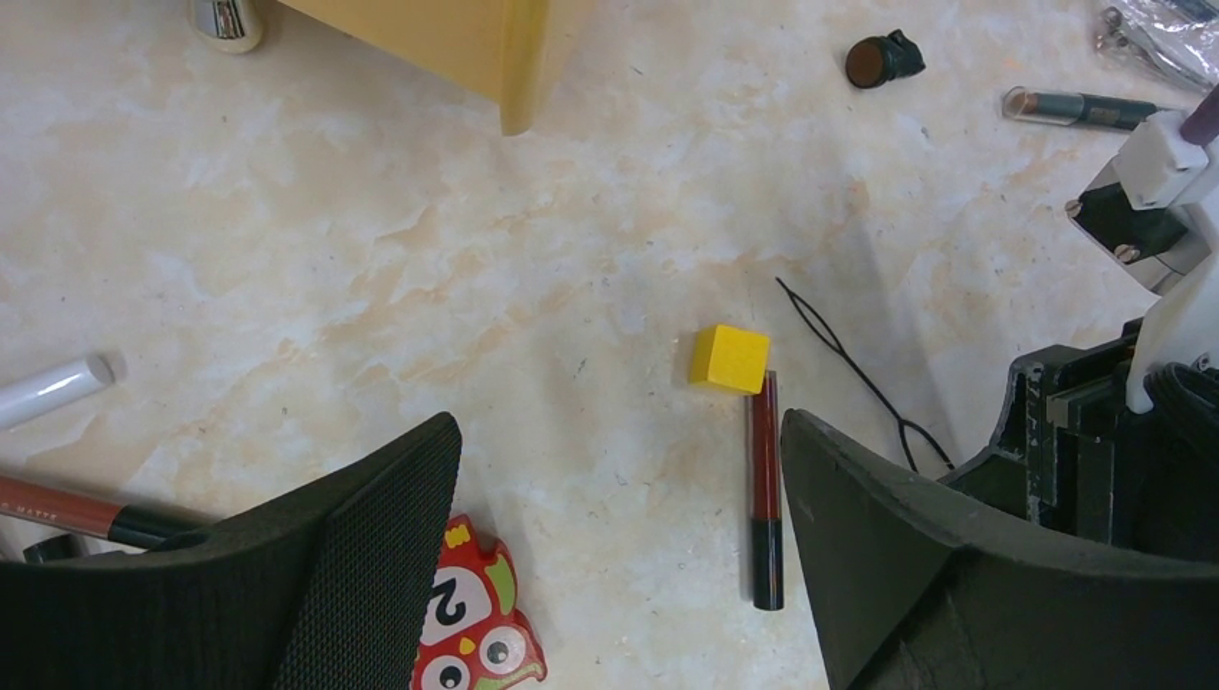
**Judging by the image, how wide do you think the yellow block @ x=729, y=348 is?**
1.2 inches

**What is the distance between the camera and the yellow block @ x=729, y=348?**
10.4 inches

